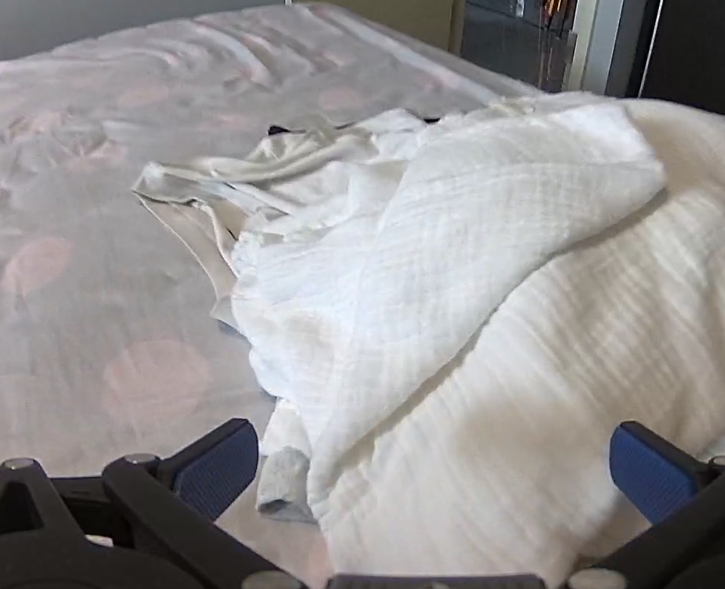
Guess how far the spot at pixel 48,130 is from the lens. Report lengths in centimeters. 61.1 cm.
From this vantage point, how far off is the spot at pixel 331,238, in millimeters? 300 mm.
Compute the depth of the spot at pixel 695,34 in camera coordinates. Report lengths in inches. 49.3 in.
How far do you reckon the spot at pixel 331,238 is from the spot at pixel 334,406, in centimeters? 9.9 cm.
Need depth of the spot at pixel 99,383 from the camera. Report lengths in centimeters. 31.7 cm.
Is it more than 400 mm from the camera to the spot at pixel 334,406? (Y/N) N.
